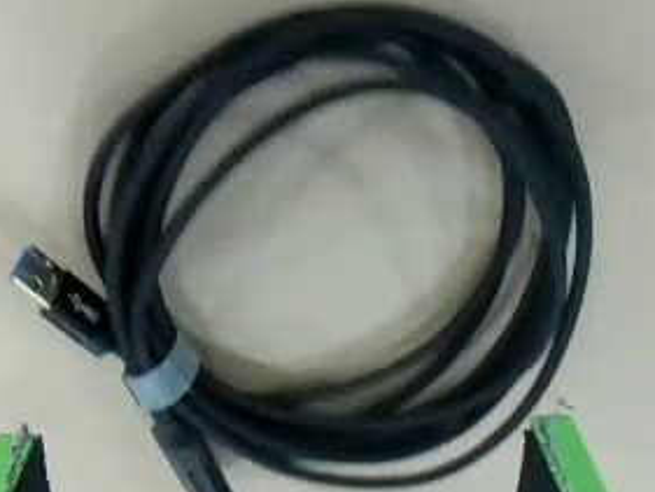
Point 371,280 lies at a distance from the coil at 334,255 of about 1.4 centimeters.
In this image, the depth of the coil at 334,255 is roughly 23.3 centimeters.
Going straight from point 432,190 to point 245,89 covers 6.3 centimeters.
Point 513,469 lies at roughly 27.5 centimeters from the camera.
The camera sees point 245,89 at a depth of 19.7 centimeters.
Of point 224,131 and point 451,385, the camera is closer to point 224,131.
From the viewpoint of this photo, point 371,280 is 23.8 centimeters away.
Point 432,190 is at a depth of 23.1 centimeters.
